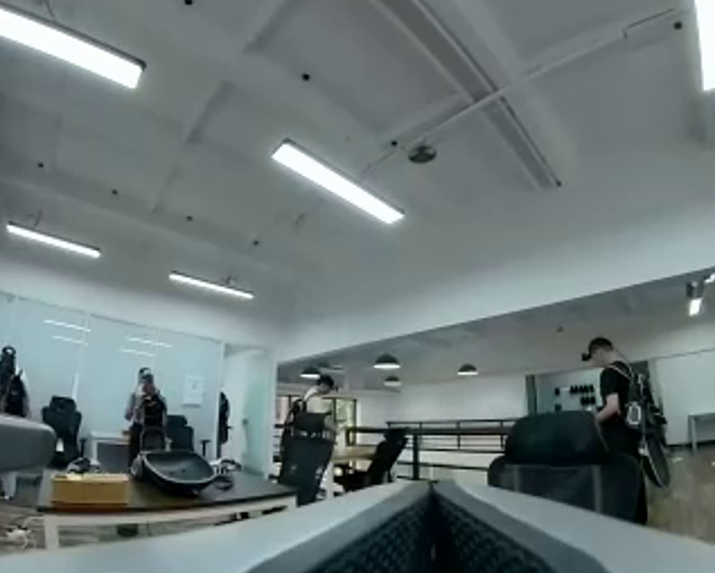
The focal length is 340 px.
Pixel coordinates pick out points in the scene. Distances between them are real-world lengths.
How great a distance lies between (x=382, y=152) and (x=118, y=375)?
483.7 cm

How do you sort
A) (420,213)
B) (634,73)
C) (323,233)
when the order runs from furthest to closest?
(323,233), (420,213), (634,73)

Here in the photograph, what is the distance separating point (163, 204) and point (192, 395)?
2.907 meters

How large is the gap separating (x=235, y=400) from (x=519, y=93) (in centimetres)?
656.1

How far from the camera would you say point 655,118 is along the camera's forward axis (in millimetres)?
2155

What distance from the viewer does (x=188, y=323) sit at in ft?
18.276

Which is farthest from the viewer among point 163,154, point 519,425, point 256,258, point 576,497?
point 256,258

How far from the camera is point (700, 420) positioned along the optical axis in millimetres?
3288

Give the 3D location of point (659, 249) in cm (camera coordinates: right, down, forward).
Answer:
(255.0, -37.7, 220.5)

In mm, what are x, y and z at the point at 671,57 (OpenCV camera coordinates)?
(2199, -1810, 1616)

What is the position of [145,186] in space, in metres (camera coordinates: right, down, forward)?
(-2.696, -1.266, 4.096)

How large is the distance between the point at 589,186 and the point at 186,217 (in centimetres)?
504.6

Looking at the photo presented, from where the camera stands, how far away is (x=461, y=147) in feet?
10.177

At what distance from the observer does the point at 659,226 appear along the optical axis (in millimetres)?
2242

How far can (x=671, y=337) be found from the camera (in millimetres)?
3811

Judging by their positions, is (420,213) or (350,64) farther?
(420,213)

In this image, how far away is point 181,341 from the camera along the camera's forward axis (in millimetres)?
5426

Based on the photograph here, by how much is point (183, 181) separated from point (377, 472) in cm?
396.6

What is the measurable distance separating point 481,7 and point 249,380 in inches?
256.01

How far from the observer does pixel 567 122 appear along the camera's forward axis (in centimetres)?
253.0

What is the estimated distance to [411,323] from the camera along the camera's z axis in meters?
4.167

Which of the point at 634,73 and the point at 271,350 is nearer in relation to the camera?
the point at 634,73

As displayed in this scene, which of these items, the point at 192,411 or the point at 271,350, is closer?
the point at 192,411
